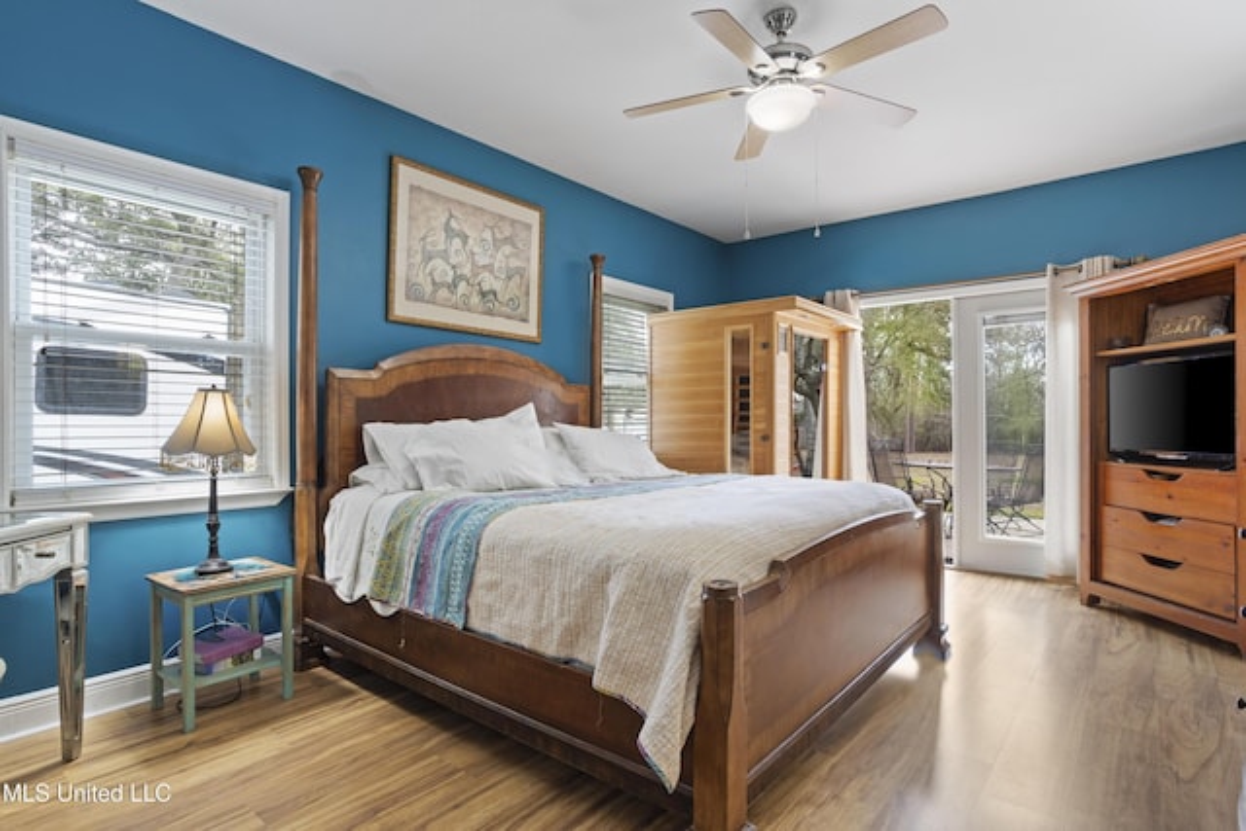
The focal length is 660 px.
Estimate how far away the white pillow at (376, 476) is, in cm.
286.0
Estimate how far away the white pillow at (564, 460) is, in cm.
350.8
